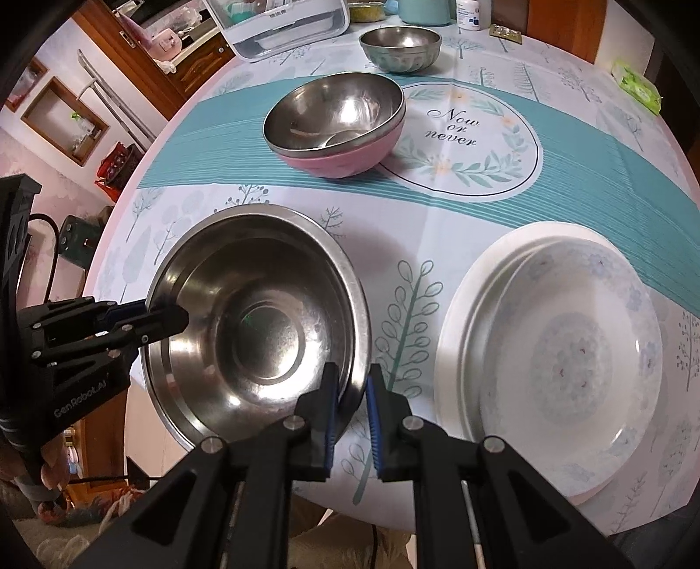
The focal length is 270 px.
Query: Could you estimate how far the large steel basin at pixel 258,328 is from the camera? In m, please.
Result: 0.176 meters.
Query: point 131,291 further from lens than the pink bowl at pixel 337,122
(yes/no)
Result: Yes.
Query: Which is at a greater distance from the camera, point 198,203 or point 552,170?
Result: Point 198,203.
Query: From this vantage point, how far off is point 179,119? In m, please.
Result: 0.376 meters.
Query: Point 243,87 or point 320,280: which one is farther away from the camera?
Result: Point 243,87.
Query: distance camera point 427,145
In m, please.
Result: 0.223 meters.
